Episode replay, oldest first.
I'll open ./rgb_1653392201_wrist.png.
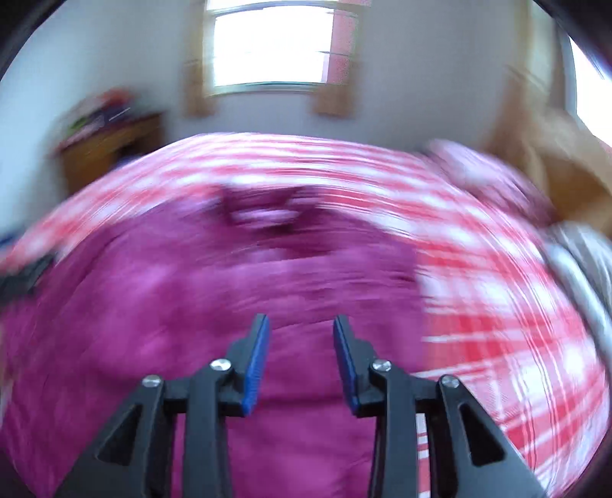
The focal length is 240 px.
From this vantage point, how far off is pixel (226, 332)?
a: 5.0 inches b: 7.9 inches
b
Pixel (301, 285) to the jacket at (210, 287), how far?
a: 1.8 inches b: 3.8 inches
b
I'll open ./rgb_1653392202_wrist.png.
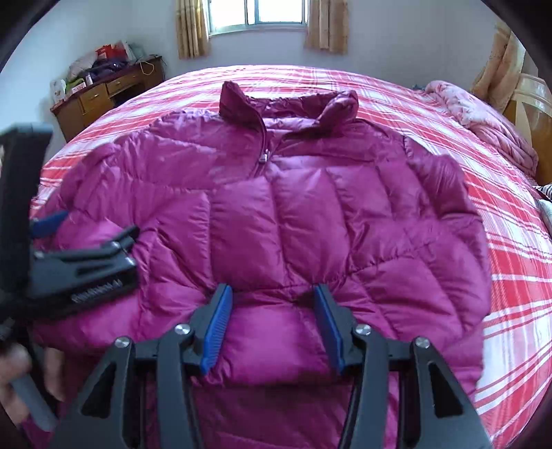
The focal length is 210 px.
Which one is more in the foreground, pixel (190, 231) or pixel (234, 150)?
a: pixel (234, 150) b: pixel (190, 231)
b
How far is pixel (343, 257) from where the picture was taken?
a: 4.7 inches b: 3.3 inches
a
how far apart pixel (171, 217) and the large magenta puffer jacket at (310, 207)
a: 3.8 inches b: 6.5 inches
a
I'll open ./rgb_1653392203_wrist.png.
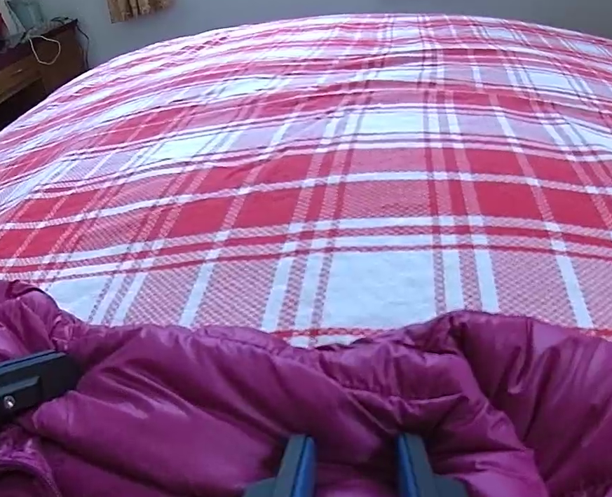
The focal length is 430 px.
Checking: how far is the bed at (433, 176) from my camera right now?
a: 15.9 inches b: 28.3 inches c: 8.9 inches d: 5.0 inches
c
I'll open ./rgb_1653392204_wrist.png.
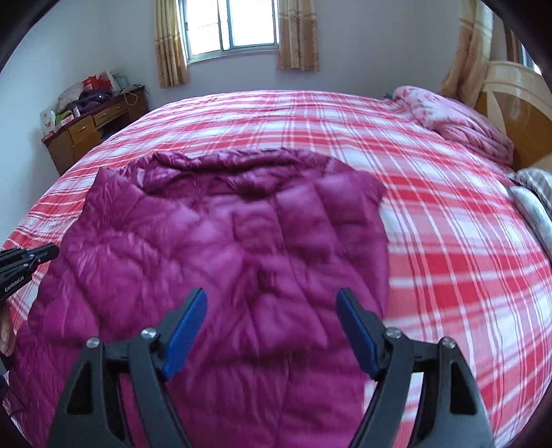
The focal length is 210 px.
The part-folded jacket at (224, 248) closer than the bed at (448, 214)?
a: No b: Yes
b
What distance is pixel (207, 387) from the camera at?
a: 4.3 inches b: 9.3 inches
a
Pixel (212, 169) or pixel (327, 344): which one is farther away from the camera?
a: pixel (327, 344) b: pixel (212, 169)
b
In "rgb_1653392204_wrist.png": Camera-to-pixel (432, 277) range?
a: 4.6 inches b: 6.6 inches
b
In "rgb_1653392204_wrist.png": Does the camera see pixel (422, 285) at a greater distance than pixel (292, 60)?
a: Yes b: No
b
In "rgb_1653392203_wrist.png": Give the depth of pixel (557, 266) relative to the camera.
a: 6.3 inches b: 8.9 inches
a
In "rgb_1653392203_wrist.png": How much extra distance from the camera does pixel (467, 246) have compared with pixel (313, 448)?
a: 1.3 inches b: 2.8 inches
b
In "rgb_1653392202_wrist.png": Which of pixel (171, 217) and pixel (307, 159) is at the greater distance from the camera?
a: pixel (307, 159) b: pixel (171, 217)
a
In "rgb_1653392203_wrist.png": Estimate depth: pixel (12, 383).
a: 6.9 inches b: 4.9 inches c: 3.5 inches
b
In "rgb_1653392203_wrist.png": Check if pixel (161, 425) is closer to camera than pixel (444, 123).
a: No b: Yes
b
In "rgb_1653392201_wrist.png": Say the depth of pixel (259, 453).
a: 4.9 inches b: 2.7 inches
a
